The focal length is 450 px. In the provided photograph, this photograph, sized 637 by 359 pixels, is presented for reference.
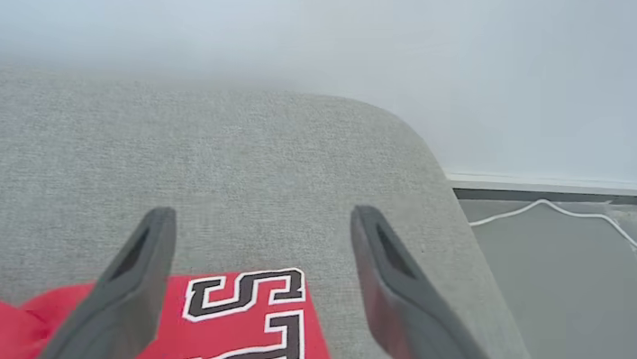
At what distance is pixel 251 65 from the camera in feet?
1.60

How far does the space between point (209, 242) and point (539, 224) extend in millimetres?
884

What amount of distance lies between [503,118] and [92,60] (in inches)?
21.42

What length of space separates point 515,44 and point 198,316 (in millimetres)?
496

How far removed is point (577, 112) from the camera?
67.4 cm

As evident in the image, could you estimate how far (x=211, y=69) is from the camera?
47.9 cm

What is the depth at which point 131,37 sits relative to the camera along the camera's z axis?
42.7 cm

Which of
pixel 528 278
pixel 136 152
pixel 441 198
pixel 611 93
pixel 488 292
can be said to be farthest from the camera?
pixel 528 278

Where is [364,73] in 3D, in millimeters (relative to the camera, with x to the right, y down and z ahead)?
(54, -126, 529)

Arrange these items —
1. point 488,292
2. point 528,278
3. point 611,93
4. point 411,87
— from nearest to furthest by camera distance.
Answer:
point 488,292 → point 411,87 → point 611,93 → point 528,278

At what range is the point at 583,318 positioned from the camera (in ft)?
2.82

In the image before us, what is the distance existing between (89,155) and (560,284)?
89.8cm

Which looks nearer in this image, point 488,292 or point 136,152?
point 136,152

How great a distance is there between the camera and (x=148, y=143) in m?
0.29

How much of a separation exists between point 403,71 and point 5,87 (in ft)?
1.36

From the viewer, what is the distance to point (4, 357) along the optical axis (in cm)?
15.6

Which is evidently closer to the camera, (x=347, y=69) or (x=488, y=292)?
(x=488, y=292)

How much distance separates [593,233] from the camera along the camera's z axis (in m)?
0.99

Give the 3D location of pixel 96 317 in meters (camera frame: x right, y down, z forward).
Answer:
(-0.037, 0.023, 0.070)

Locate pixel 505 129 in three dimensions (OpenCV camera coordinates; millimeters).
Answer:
(274, -74, 677)

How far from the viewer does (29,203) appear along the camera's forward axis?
0.752 feet

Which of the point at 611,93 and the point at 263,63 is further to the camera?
the point at 611,93

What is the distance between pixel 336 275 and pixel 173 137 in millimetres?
144
